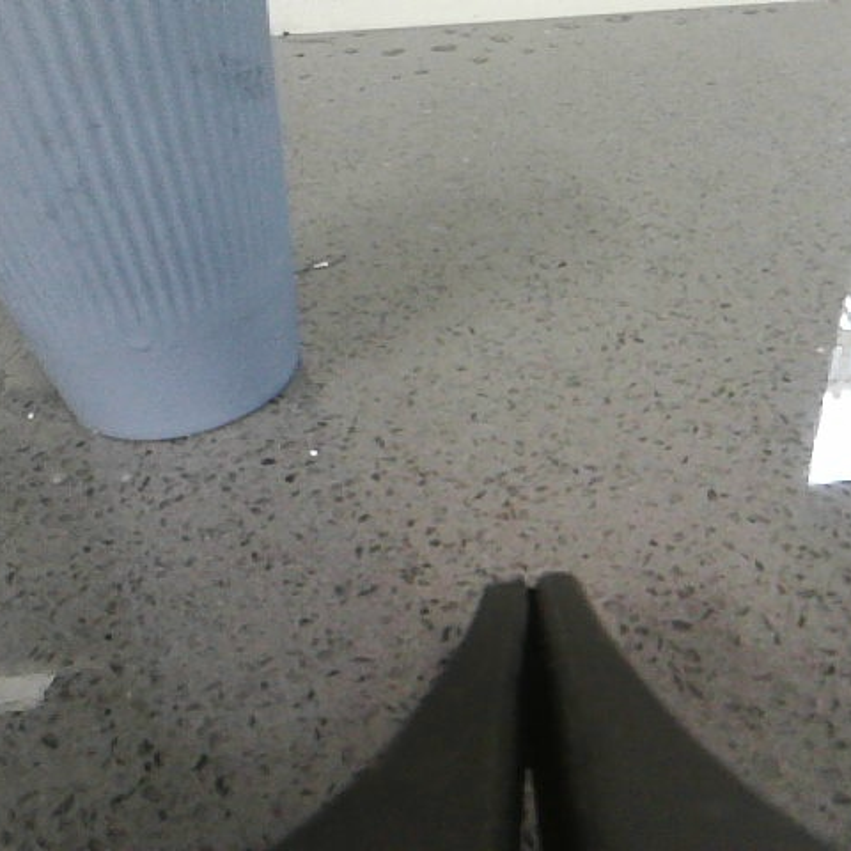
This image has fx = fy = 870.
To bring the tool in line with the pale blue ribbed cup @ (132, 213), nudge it left.
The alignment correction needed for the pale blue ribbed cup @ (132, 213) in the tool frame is 7.6 centimetres to the left and 4.7 centimetres up.
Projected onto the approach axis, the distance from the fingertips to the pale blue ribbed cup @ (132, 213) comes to 6.9 centimetres.
